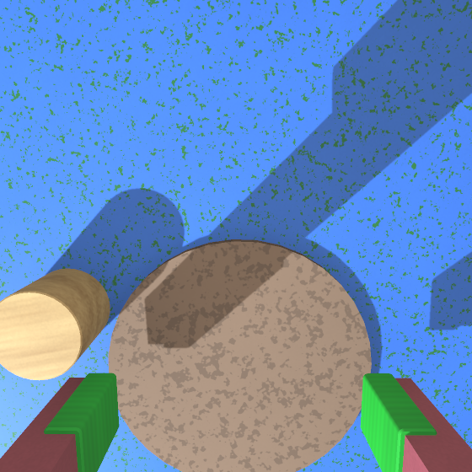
Q: Tell me the along-axis distance from the gripper's tips to the coaster at (x=239, y=359). [meters] Roughly is fine. Just the number.
A: 0.02
Q: Tell me the along-axis distance from the gripper's tips to point (x=452, y=239). [meters] Roughly is fine. Just the number.
A: 0.02
Q: Tell me the along-axis distance from the gripper's tips to point (x=143, y=244). [meters] Roughly is fine. Just the number.
A: 0.02
Q: Gripper-to-point (x=452, y=239) alignment offset, please. [meters] Roughly is fine.
A: right 0.08, then up 0.05
Q: What's the camera depth reading for point (x=99, y=303) (meters)? Roughly is fine. Just the number.
A: 0.13
